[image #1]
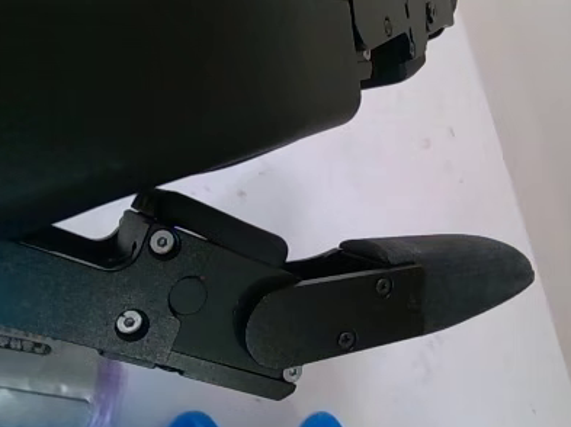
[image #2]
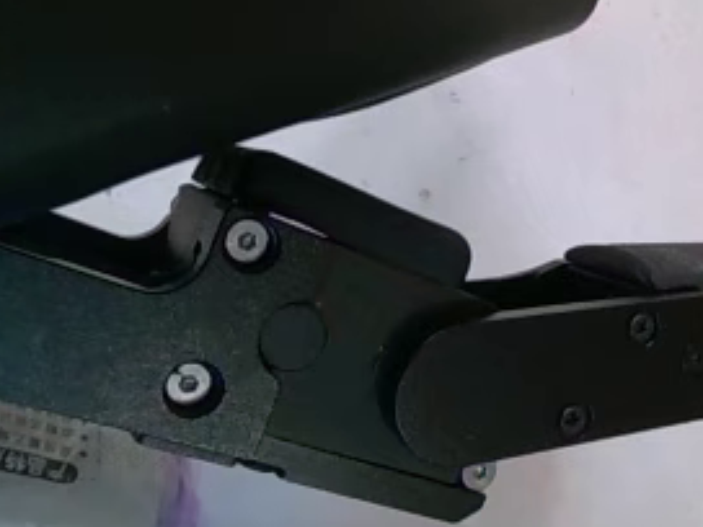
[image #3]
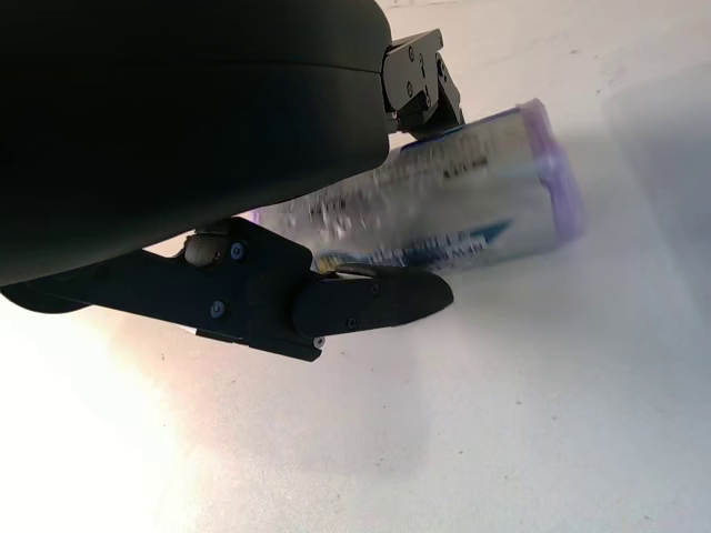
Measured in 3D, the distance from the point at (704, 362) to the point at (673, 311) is 1.6 centimeters.
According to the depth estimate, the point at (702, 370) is 11.6 centimeters from the camera.
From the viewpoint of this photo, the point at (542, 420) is 12.7 centimeters away.
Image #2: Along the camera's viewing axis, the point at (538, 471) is 25.5 centimeters out.
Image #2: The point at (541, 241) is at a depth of 26.5 centimeters.
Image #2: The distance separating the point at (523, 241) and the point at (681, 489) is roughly 9.9 centimeters.
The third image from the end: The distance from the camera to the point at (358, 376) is 27.7 centimeters.
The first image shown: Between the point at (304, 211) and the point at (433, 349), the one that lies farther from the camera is the point at (433, 349).
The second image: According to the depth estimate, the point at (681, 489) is 29.5 centimeters from the camera.
